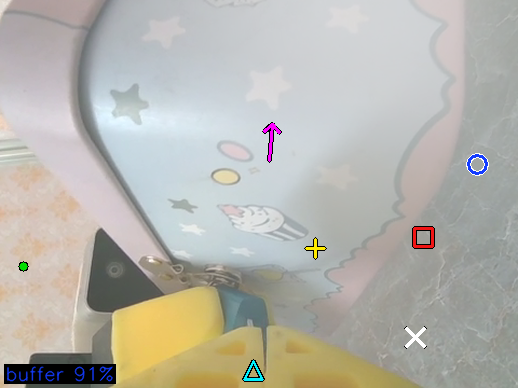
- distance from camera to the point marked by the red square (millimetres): 208
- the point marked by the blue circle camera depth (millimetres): 167
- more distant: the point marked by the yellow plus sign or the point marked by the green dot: point marked by the green dot
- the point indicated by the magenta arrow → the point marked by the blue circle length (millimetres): 132
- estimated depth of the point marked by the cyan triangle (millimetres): 71
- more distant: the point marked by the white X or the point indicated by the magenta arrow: point marked by the white X
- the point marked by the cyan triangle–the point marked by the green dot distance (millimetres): 781
